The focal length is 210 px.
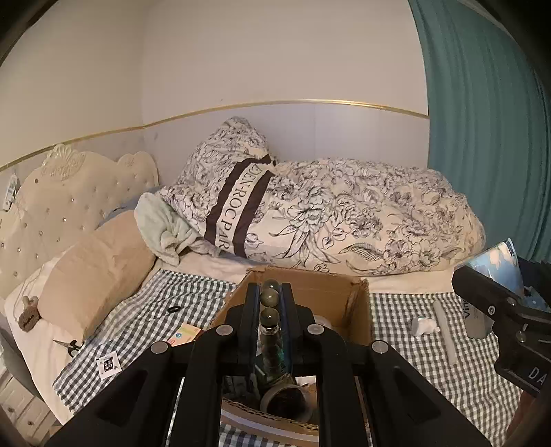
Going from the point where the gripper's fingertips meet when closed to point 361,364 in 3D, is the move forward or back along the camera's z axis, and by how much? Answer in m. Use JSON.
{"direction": "back", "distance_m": 0.066}

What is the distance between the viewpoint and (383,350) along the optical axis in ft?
0.21

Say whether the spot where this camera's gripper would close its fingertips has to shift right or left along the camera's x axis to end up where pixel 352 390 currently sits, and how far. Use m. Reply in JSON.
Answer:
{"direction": "right", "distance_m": 0.026}

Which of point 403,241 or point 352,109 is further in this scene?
point 352,109

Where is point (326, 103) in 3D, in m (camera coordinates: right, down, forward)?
(0.344, -0.773, 1.027)

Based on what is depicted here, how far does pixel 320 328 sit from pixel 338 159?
86.0 centimetres

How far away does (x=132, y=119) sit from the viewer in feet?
4.14

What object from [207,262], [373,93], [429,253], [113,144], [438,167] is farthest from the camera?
[113,144]

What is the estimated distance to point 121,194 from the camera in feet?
3.90

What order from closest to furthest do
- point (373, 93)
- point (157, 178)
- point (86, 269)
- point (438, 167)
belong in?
point (86, 269) < point (373, 93) < point (438, 167) < point (157, 178)

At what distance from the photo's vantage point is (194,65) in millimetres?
1084

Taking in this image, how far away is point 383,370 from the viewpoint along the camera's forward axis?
5.5 cm

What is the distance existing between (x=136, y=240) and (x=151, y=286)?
183 mm

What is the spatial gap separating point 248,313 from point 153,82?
75.96 inches

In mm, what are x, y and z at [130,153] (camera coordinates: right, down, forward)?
(-1072, -648, 1319)

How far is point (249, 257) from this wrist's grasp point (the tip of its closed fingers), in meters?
0.49

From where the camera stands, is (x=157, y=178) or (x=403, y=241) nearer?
(x=403, y=241)

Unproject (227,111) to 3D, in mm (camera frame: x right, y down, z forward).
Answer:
(-261, -815, 1200)

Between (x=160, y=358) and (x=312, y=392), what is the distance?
351 mm

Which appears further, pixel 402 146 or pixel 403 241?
pixel 402 146

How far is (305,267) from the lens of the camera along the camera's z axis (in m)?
0.58

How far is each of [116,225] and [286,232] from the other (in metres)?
0.64

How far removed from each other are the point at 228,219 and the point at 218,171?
212mm

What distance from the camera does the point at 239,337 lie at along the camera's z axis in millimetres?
78

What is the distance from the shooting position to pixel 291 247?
570 mm

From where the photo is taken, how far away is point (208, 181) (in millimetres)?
715

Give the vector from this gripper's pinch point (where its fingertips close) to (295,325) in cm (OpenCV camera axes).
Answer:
(1.3, 0.4, -4.5)
